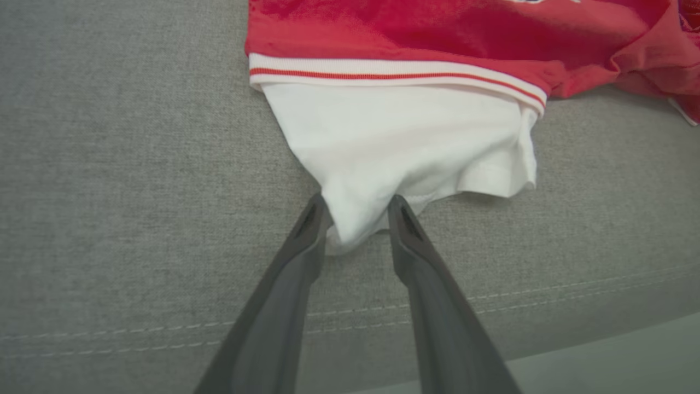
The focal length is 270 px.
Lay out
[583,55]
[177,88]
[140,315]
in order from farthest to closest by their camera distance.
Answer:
[583,55]
[177,88]
[140,315]

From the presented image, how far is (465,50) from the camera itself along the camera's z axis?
151 mm

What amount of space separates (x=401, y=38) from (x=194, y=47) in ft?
0.373

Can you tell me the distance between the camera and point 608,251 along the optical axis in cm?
14.3

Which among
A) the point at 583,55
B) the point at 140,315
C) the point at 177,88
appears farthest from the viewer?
the point at 583,55

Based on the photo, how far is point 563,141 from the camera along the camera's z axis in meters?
0.157

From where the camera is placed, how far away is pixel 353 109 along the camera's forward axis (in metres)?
0.130

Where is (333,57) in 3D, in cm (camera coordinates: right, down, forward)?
(-0.9, -7.0, 14.0)

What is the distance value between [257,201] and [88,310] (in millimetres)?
69

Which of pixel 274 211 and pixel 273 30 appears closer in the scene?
pixel 274 211

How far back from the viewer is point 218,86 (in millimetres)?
127

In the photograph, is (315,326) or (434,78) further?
(434,78)

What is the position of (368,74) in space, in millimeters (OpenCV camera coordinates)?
(10, -61, 141)

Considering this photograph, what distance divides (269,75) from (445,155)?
90 mm

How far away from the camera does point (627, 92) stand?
7.45 inches

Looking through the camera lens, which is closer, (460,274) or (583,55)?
(460,274)

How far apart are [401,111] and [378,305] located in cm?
9.2

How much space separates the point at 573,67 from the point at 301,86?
177mm

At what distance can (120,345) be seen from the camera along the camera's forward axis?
90 millimetres

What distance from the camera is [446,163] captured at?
12.4cm

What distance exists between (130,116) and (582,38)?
0.244m

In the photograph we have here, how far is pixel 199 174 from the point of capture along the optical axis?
0.361ft

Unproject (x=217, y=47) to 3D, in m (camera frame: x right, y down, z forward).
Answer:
(-0.069, -0.074, 0.136)
